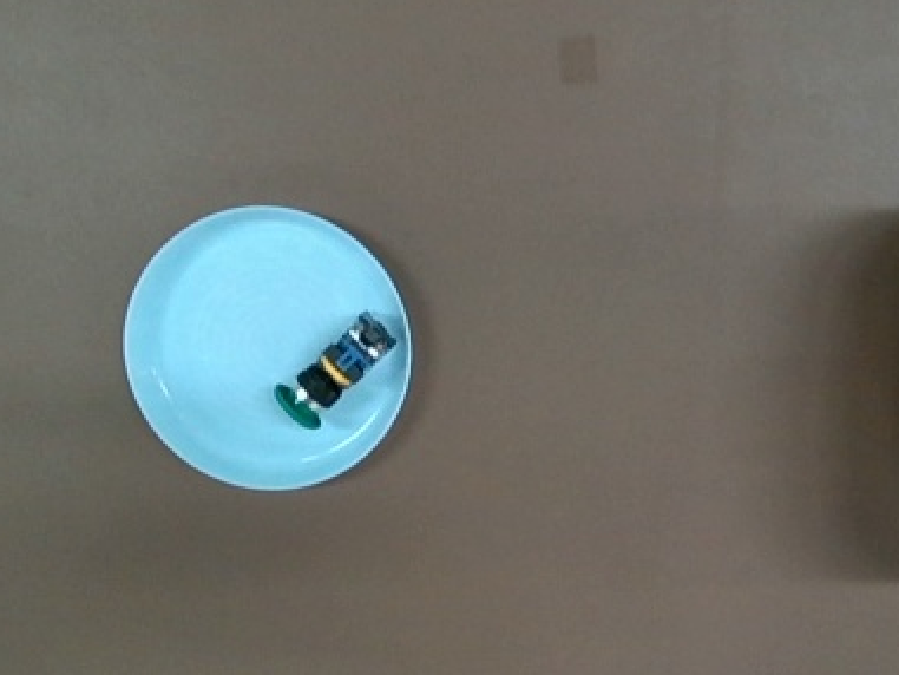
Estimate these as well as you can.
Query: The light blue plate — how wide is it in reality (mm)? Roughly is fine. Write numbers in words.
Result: One hundred eighty-seven millimetres.
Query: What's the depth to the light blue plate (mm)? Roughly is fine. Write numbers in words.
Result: Six hundred six millimetres.
